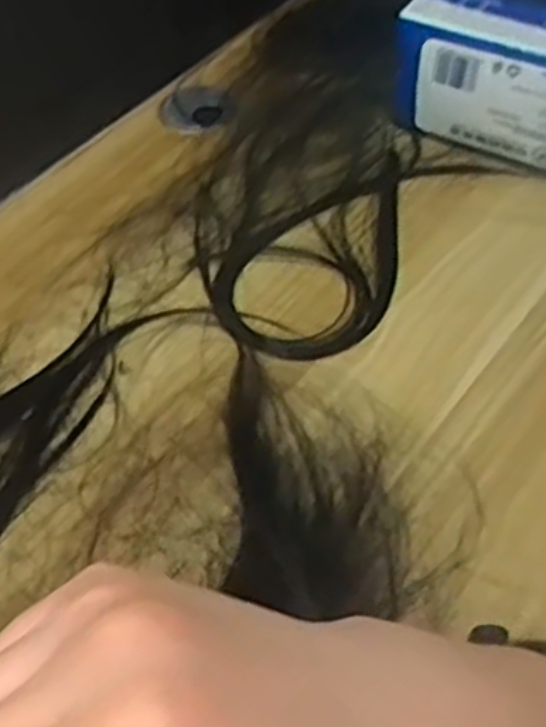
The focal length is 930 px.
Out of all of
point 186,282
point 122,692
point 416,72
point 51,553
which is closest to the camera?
point 122,692

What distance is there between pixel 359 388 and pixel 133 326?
0.15 metres

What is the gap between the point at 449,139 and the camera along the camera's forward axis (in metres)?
0.68

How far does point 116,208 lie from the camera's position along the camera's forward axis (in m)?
0.67

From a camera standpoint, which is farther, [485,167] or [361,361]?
[485,167]

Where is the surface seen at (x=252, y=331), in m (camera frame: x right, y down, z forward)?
(-0.013, -0.019, 0.573)

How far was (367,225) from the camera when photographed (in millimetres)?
632

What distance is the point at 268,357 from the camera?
55.6cm

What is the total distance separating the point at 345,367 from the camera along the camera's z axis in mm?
544

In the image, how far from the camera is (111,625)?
175 mm

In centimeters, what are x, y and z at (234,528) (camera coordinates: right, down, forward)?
(-2.0, 8.5, 47.0)

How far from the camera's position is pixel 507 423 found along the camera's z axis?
1.735 feet

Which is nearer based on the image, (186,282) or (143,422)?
(143,422)

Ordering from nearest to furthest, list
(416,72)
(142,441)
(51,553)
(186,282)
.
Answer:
(51,553) → (142,441) → (186,282) → (416,72)

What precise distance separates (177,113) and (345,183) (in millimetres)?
153

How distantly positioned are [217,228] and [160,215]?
41 millimetres

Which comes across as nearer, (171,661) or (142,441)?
(171,661)

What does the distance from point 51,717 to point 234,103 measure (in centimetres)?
62.9

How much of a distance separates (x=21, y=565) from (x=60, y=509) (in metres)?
0.04

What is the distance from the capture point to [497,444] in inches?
20.36

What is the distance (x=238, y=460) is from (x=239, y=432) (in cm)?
1.9

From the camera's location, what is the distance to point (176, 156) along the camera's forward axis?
0.69m

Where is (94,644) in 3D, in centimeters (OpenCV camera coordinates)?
(-3.4, 5.4, 17.2)
